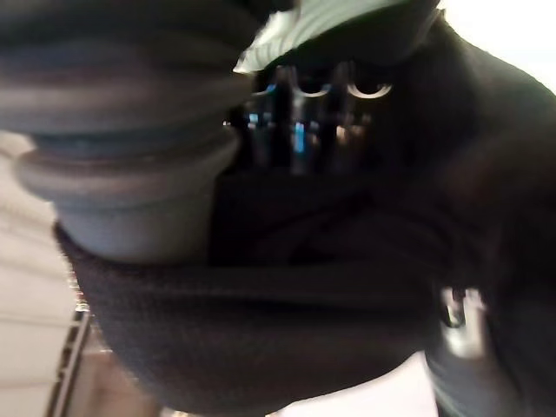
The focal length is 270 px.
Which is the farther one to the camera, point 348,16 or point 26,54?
point 348,16

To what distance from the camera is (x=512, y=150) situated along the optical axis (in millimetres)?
82

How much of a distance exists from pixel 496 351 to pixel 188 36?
12.4 centimetres

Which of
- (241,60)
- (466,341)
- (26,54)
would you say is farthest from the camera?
(466,341)

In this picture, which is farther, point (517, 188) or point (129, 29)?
point (517, 188)

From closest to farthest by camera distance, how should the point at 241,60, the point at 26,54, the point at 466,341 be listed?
the point at 26,54 < the point at 241,60 < the point at 466,341

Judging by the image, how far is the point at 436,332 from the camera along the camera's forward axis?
0.267ft

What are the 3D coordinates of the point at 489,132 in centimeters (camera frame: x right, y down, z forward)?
(7.0, -2.8, 8.6)

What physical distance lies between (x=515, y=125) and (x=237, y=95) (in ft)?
0.28

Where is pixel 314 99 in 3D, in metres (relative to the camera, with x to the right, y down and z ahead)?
(0.015, -0.038, 0.085)

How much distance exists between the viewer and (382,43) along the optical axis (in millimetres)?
81

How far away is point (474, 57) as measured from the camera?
0.296ft

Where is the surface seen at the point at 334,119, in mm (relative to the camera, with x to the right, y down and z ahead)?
(21, -32, 87)

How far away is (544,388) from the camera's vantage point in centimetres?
8.3

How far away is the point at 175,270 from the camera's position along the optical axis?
0.07 m

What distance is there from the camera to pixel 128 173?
0.06 meters

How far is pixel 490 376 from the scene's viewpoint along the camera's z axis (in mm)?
92

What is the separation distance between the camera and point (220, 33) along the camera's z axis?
52 millimetres

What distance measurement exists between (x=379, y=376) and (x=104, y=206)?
8.7 centimetres

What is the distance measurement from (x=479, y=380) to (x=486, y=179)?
70 mm

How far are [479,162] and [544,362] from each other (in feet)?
0.21

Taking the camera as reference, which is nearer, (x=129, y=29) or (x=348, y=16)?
(x=129, y=29)

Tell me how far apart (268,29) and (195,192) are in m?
0.05
